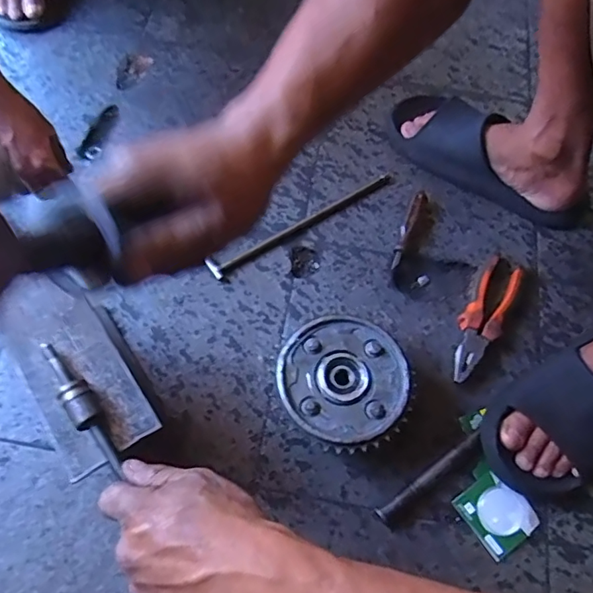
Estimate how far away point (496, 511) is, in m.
0.521
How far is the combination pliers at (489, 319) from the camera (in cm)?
60.8
